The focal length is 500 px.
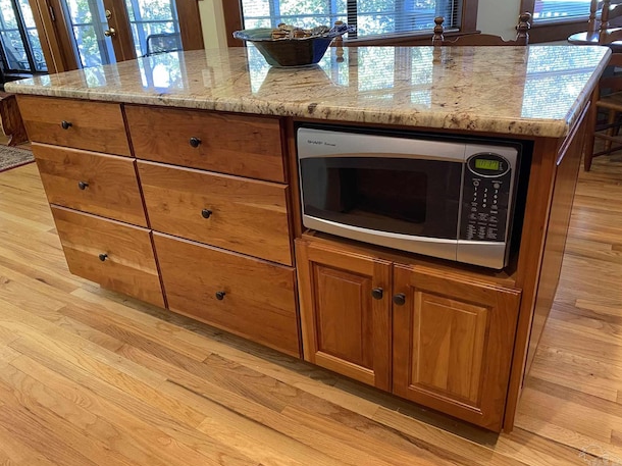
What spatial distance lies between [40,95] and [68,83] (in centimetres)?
11

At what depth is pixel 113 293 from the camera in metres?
2.22

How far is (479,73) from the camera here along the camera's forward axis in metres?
1.35

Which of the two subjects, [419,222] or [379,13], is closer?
[419,222]

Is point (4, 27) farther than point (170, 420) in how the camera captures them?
Yes

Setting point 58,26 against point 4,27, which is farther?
point 4,27

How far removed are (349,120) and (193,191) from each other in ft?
2.02

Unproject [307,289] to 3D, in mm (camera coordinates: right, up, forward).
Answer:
(-10, -162, 1433)

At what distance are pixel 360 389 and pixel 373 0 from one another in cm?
294

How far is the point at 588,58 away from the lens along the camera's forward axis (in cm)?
148

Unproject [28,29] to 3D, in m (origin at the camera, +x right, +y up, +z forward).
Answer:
(-2.84, 2.04, 4.98)

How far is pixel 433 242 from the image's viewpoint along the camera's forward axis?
3.78 feet

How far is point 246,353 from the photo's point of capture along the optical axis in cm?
178

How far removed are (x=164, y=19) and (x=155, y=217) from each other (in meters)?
2.60

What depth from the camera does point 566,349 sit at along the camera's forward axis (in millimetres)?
1681

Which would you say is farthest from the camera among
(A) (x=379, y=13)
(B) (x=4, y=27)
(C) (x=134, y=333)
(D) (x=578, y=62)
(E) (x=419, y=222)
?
(B) (x=4, y=27)

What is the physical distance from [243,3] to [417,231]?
2.74 meters

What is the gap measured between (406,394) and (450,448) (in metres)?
0.18

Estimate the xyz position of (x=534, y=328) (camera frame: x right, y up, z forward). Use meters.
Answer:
(0.60, -0.26, 1.33)

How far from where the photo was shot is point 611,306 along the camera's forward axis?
1876 millimetres

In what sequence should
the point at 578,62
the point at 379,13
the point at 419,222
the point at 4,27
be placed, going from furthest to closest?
the point at 4,27, the point at 379,13, the point at 578,62, the point at 419,222

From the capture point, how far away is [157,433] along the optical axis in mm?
1472

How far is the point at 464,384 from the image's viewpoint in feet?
4.21
